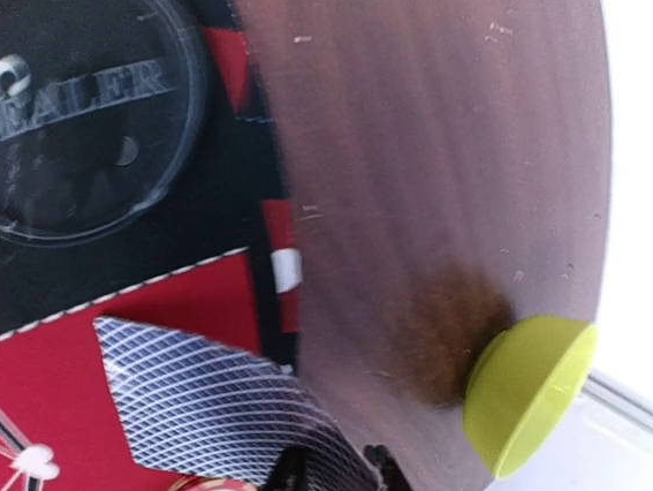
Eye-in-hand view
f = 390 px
i need the depth for pixel x=8, y=241 About 7.0 cm.
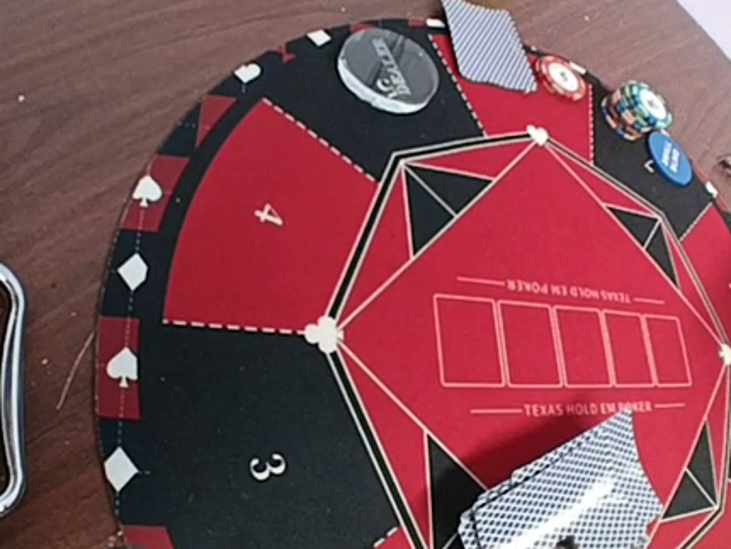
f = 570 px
i need the depth for pixel x=58, y=172 About 23.9 cm.
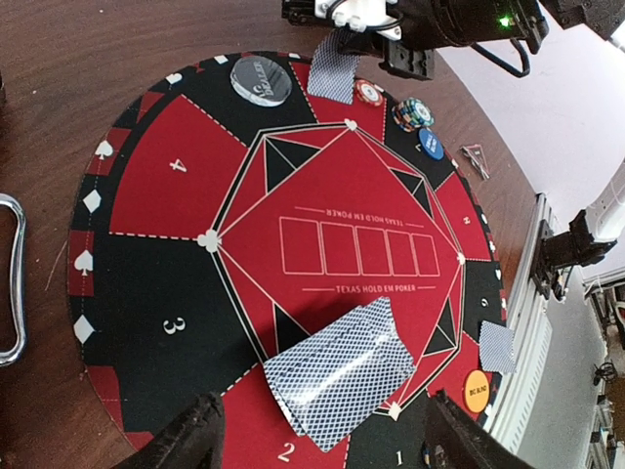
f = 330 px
i need the depth for pixel x=170, y=59 About 24.8 cm.
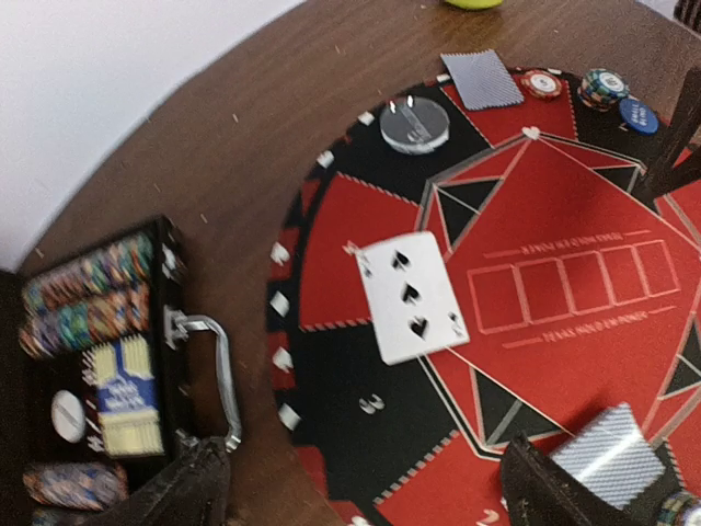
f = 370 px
i need the depth for pixel x=290, y=42 About 39.2 cm.
